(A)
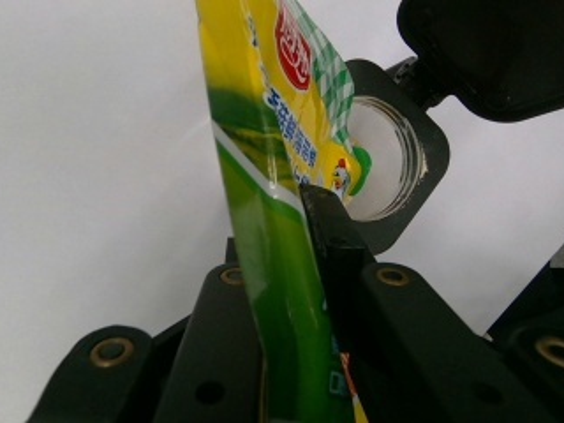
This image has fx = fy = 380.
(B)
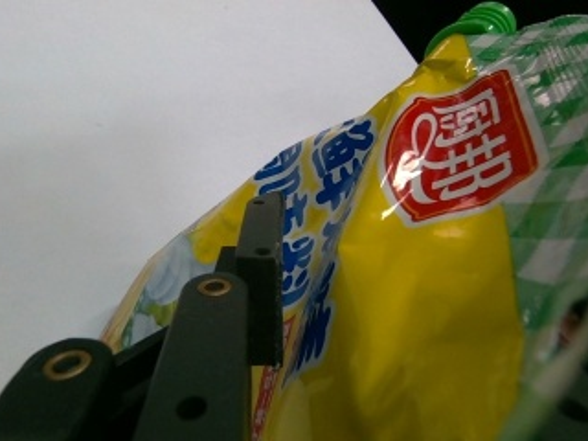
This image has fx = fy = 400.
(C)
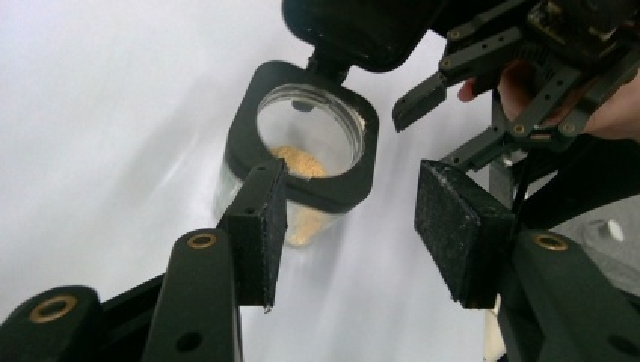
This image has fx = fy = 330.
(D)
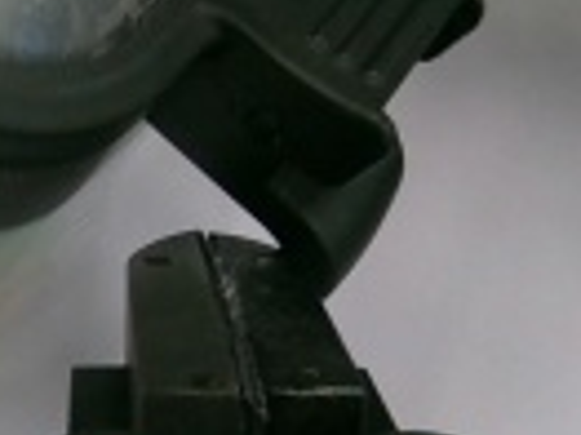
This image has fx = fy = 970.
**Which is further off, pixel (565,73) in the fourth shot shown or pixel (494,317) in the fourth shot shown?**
pixel (565,73) in the fourth shot shown

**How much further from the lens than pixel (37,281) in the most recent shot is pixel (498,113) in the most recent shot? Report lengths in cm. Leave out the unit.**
8.0

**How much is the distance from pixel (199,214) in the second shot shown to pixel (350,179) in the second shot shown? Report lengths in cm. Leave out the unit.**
17.2

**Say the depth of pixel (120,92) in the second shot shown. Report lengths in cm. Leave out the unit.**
25.5

